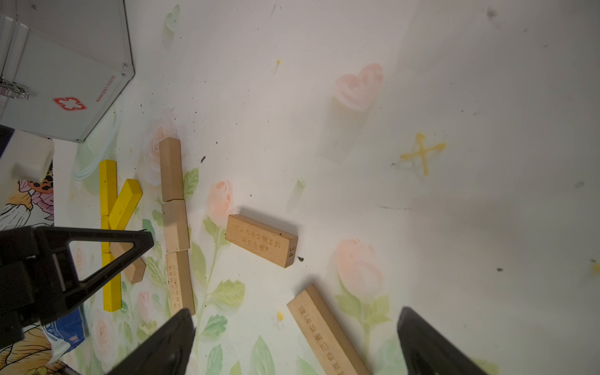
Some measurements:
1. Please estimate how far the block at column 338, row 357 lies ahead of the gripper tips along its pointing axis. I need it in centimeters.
2.7 cm
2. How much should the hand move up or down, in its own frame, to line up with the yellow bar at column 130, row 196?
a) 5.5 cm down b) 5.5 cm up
a) 5.5 cm down
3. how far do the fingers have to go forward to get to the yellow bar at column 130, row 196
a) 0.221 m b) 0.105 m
a) 0.221 m
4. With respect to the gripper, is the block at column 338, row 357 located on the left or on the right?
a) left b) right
b) right
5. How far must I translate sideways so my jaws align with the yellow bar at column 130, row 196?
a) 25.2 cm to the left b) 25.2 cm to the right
a) 25.2 cm to the left
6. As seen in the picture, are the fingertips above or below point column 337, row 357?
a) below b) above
b) above
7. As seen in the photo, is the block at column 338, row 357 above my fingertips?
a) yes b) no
b) no
